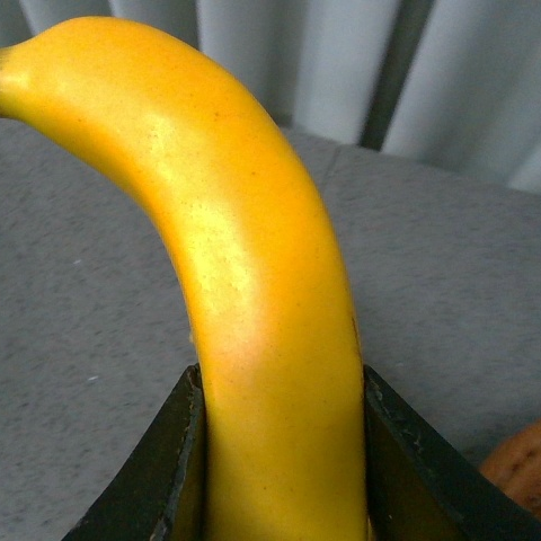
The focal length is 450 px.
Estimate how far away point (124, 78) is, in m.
0.09
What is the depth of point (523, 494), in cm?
19.7
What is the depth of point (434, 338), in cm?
29.9
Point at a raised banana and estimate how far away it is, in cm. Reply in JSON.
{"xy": [247, 282], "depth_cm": 8.0}
